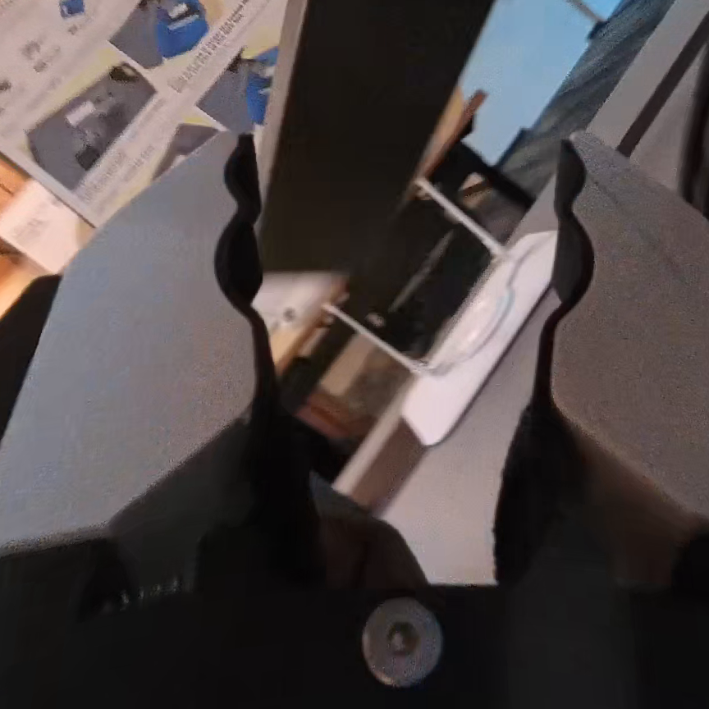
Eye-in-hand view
viewer distance to the point at (376, 379) (cm) ... 431
the point at (224, 368) camera distance (cm) ... 8
camera proximity the point at (331, 268) vs the point at (661, 299) ... point at (661, 299)
more distant of the point at (137, 107) / the point at (54, 470) ... point at (137, 107)
the point at (331, 268)–the point at (661, 299) distance (cm) ... 14
Euclidean distance the point at (224, 368) to the point at (376, 379) (cm) ... 424
